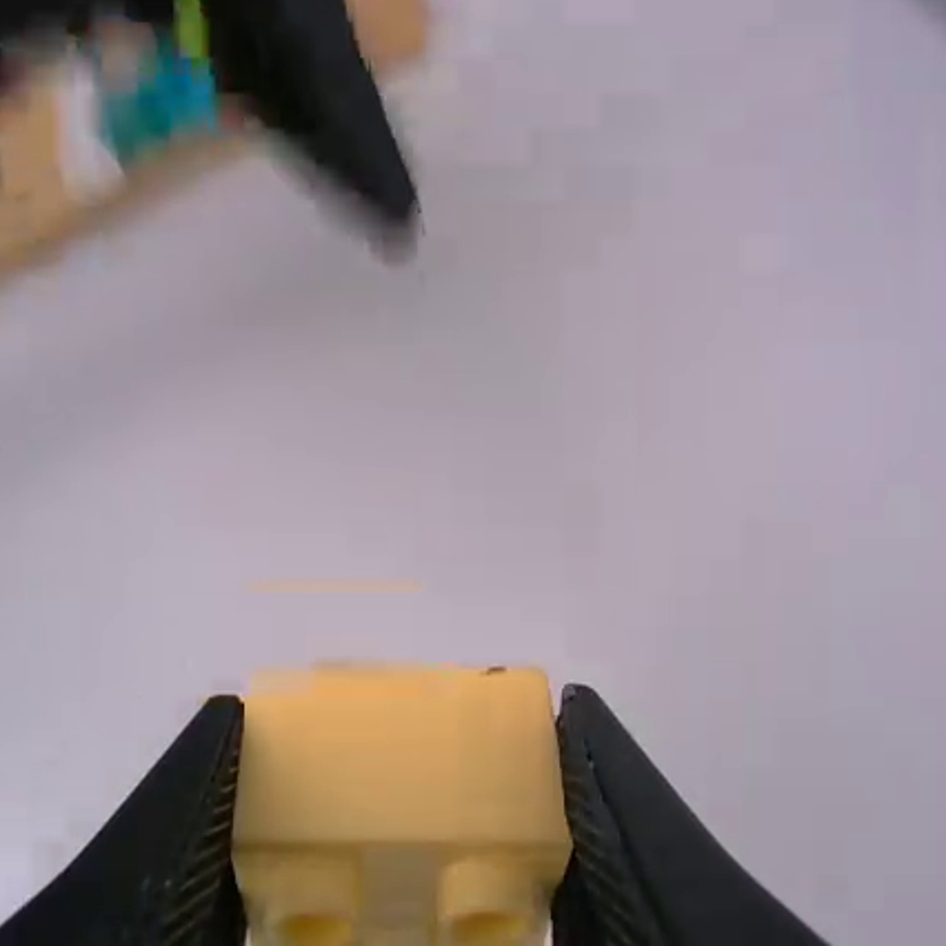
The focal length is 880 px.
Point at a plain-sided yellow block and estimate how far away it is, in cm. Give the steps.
Pixel: (398, 813)
Edge pixels: (236, 806), (562, 806)
Apparent size = 562 − 236 = 326 px
Actual size ≈ 3.0 cm
Depth = focal length × actual size ÷ apparent size = 880 × 3.0 ÷ 326 = 8.1 cm
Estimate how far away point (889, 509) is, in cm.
32.3
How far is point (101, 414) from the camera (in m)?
0.44
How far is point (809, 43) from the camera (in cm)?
40.8
